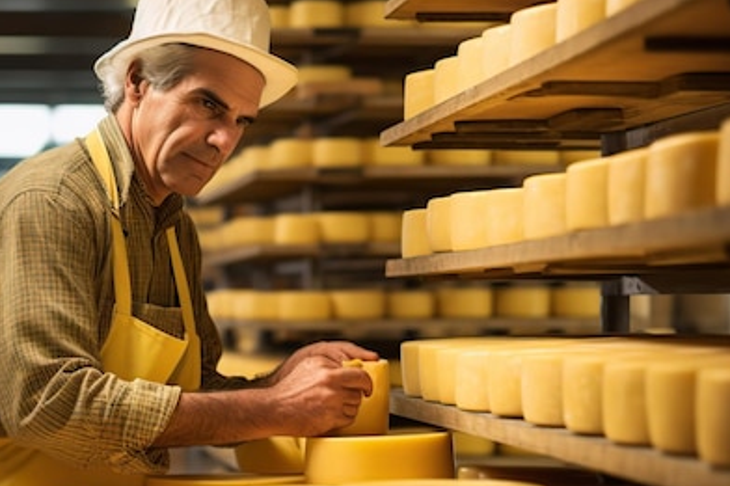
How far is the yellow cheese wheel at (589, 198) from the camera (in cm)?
247.9
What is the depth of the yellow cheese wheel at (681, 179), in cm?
211.9
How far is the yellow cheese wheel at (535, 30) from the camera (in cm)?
280.9
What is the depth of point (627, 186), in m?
2.311
